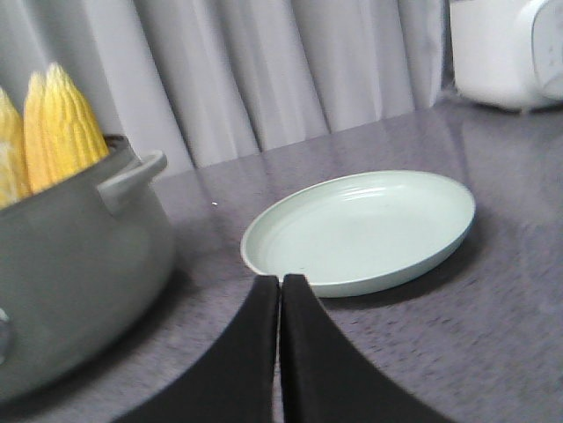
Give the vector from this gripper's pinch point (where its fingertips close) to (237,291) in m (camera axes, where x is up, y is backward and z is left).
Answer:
(-0.048, -0.256, 0.037)

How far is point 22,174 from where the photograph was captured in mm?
427

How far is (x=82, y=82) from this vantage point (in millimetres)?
743

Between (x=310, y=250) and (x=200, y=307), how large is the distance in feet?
0.344

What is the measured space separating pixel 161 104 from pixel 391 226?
1.635 feet

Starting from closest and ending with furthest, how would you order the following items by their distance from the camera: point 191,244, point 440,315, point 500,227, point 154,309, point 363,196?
point 440,315 < point 500,227 < point 154,309 < point 363,196 < point 191,244

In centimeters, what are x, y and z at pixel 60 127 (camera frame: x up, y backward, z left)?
(6.4, -39.4, 19.4)

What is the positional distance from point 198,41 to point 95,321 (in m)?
0.532

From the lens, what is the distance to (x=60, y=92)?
402mm

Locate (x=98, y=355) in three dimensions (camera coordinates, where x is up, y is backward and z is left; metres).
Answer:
(-0.120, -0.341, 0.139)

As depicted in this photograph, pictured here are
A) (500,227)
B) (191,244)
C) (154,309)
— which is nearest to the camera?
(500,227)

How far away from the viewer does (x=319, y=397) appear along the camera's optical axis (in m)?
0.065

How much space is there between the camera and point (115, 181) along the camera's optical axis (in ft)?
1.066

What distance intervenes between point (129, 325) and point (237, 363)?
300 millimetres

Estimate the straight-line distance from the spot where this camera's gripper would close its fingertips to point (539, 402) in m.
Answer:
0.163

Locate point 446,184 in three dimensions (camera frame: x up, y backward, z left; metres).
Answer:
(0.013, -0.385, -0.145)

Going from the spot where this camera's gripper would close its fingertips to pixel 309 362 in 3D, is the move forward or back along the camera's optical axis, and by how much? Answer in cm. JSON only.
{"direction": "back", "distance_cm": 4.4}

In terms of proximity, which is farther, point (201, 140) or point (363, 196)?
point (201, 140)

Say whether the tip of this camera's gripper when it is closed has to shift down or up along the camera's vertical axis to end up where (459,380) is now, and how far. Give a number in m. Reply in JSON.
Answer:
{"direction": "down", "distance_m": 0.064}

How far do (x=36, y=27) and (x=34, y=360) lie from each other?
1.915 feet

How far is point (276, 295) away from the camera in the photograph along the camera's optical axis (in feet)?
0.338

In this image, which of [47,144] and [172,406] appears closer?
[172,406]

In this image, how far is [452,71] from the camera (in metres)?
0.713

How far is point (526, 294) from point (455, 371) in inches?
3.05

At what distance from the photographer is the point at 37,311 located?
291 mm

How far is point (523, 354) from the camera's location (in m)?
0.235

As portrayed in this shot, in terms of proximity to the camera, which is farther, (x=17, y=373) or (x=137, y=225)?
(x=137, y=225)
